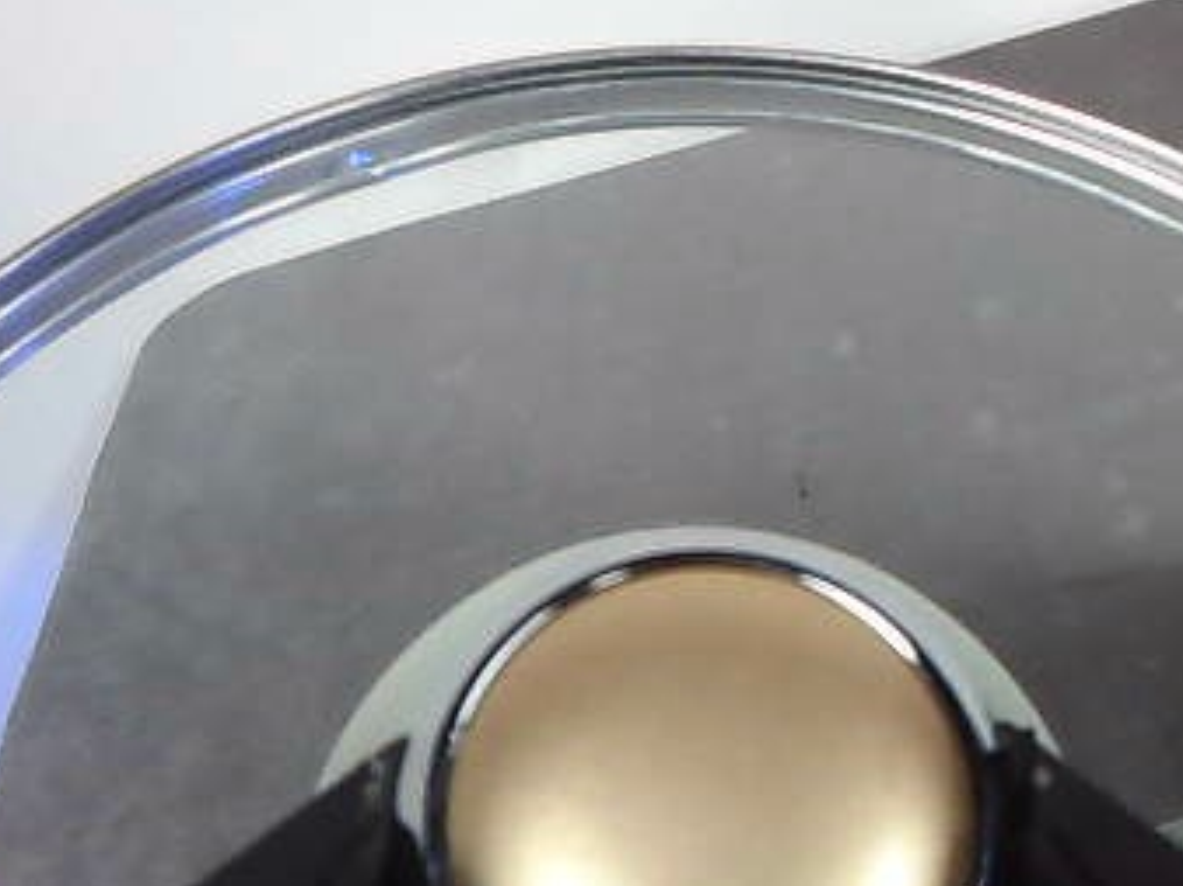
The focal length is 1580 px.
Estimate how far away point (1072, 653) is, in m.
0.55
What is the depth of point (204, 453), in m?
0.78
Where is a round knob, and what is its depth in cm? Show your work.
Location: (705, 810)
Edges: (445, 791), (979, 867)
Size in pixels = sqrt((979 - 445)^2 + (867 - 791)^2) = 539 px
Physical size: about 3.6 cm
Distance = focal length * physical size / size in pixels = 1580 * 3.6 / 539 = 10.6 cm
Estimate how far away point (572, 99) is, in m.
0.17
